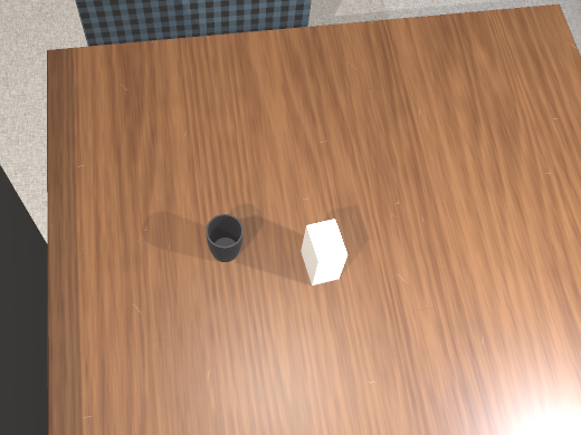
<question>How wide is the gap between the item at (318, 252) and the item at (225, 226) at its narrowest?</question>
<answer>About 8 cm.</answer>
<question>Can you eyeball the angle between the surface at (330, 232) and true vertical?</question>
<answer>About 90 deg.</answer>
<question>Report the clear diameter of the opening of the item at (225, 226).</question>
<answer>About 4 cm.</answer>
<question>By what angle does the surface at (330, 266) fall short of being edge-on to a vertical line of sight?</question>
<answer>About 0 deg.</answer>
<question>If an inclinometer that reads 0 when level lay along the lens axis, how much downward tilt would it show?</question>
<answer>About 64 deg.</answer>
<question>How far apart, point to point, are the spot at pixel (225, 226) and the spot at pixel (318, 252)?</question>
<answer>About 14 cm.</answer>
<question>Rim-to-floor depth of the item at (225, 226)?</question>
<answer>About 6 cm.</answer>
